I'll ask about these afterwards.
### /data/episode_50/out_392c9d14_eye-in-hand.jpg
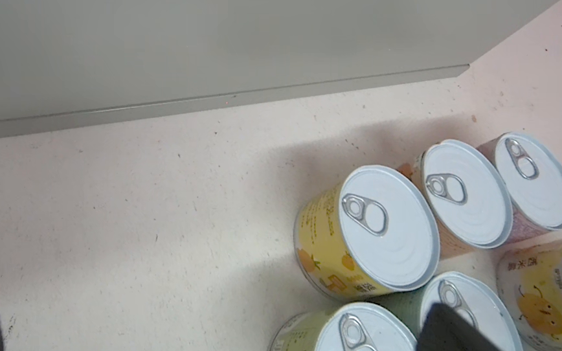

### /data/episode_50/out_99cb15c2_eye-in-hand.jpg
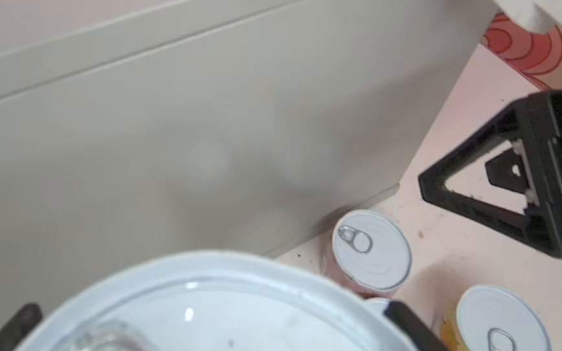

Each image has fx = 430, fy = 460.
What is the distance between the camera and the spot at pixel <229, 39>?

20.6 centimetres.

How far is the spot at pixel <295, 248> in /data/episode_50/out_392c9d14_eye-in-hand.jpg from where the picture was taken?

34.1 centimetres.

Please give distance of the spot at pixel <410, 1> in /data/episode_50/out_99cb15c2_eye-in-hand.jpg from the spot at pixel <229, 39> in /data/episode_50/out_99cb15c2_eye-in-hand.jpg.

12.9 centimetres.

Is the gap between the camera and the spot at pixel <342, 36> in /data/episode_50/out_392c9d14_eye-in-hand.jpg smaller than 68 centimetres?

Yes.

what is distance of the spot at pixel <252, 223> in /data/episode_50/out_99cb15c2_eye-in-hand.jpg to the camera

40.0 centimetres.

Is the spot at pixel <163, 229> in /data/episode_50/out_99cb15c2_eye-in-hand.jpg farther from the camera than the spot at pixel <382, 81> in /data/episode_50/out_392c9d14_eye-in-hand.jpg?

No.

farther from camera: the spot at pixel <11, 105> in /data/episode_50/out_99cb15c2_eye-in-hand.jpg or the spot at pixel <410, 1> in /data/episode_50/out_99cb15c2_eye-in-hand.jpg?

The spot at pixel <410, 1> in /data/episode_50/out_99cb15c2_eye-in-hand.jpg.

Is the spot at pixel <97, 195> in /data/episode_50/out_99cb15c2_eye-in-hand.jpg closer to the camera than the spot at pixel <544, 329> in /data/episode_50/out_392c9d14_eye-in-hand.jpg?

Yes.

